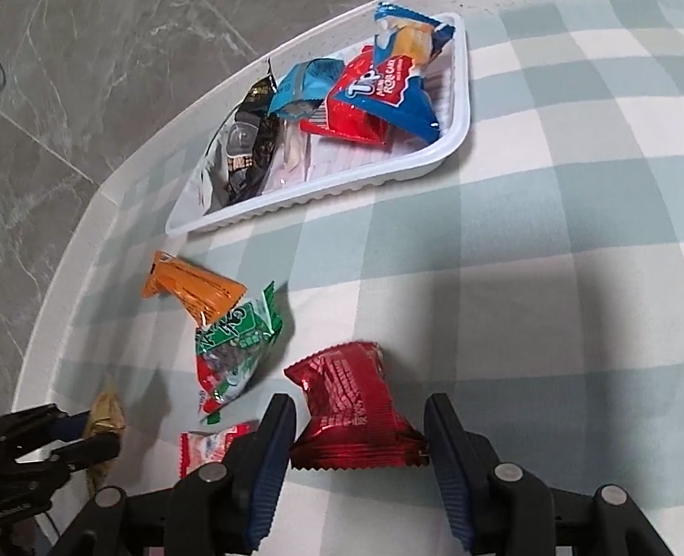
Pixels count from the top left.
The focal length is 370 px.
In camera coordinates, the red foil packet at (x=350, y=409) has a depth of 11.5 cm.
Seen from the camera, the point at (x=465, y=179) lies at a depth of 18.7 cm.
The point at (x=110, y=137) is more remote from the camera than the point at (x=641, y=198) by 35.4 cm.
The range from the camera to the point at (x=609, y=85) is 16.0 cm.
